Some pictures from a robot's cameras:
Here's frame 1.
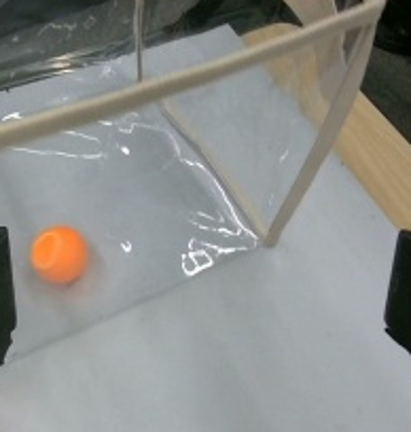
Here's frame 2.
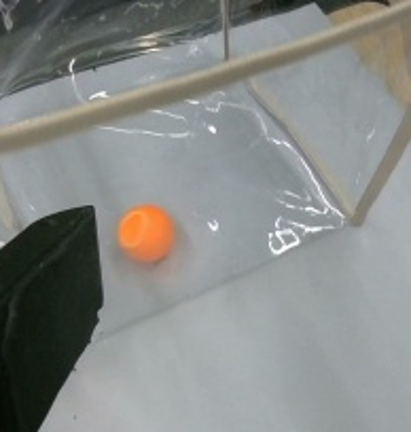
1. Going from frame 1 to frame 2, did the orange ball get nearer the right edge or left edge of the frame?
right edge
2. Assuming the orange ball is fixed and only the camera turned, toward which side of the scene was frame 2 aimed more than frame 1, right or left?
left
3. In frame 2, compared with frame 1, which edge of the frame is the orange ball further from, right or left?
left
